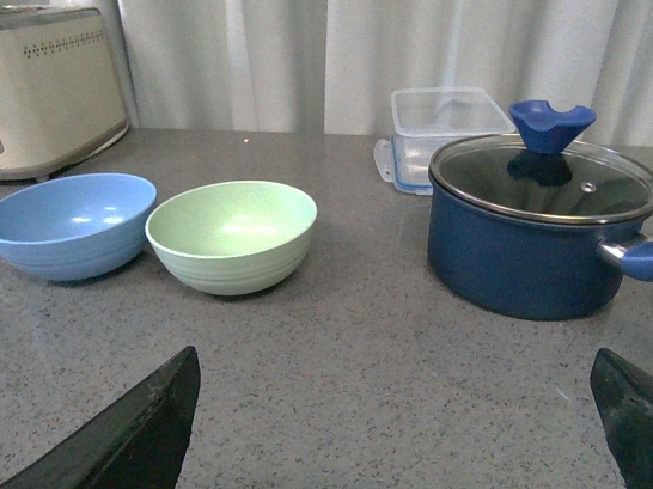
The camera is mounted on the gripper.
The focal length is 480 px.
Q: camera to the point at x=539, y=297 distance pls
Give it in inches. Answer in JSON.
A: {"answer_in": 13.0}
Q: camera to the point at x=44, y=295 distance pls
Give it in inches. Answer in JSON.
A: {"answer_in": 15.3}
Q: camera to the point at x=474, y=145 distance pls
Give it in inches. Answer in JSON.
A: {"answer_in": 16.2}
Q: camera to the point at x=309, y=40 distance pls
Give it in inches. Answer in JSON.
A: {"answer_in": 27.8}
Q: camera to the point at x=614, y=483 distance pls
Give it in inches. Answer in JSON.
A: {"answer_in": 9.1}
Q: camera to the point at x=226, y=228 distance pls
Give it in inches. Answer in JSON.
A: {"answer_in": 17.3}
